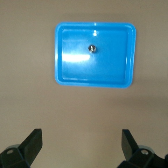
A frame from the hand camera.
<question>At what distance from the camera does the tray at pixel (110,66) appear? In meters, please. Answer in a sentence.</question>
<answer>Its depth is about 0.596 metres.</answer>
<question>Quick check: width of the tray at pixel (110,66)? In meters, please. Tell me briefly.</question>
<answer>Probably around 0.333 metres.</answer>
